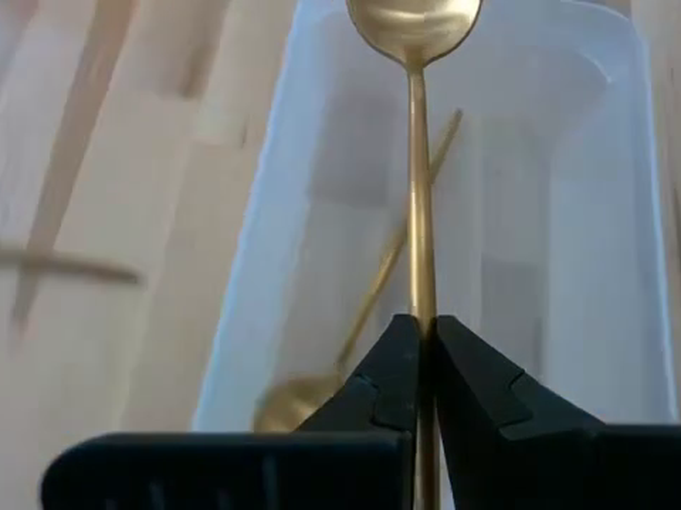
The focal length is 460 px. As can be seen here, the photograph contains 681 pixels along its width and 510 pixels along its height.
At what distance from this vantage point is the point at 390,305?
7.53 inches

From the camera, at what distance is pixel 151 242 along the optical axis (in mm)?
198

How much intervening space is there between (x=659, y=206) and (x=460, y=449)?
0.202 metres

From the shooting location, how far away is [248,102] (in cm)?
22.3

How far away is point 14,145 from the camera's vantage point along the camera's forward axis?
21.1 centimetres

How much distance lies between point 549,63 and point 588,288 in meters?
0.125

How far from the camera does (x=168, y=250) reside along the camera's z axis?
19.8 centimetres

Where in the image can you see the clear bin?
(606, 227)

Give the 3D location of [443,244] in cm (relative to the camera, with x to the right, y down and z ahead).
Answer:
(4.6, -0.5, 20.1)

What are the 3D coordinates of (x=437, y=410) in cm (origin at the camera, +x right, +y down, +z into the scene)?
(1.9, 3.0, 8.7)

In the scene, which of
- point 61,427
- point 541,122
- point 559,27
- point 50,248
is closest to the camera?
point 61,427

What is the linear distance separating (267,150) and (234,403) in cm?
11.0

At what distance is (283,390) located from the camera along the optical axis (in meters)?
0.179

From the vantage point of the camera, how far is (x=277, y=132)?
21.8 cm

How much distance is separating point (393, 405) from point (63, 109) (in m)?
0.221

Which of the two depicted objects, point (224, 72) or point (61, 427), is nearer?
point (61, 427)

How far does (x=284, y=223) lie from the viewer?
0.665ft

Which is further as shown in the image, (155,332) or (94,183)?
(94,183)
